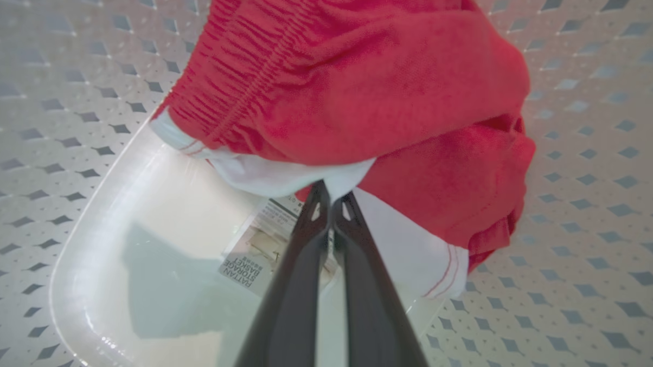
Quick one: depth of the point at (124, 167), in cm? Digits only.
12.3
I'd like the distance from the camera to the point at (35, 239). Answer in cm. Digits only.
10.2
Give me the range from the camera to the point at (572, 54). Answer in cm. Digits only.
10.6
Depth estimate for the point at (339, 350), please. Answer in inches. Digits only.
6.5
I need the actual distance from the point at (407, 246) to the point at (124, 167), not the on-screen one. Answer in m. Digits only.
0.141
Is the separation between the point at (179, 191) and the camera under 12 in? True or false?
True
